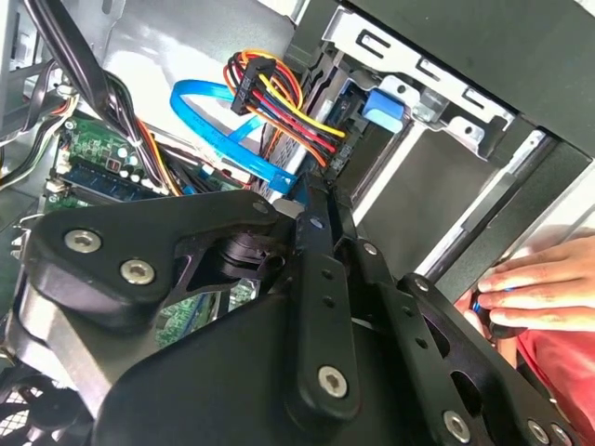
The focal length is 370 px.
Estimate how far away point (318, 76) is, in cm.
20.9
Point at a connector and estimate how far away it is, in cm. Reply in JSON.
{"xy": [261, 65], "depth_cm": 14.8}
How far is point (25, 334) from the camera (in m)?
0.073
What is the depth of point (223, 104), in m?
0.301
